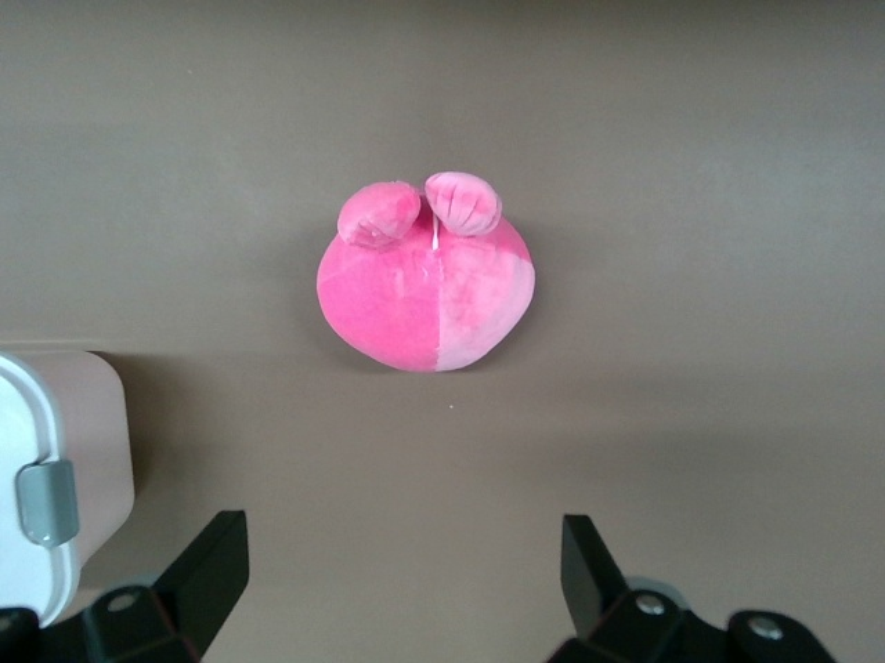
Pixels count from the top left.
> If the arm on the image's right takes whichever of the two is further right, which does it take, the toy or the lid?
the toy
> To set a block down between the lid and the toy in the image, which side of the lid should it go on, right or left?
right
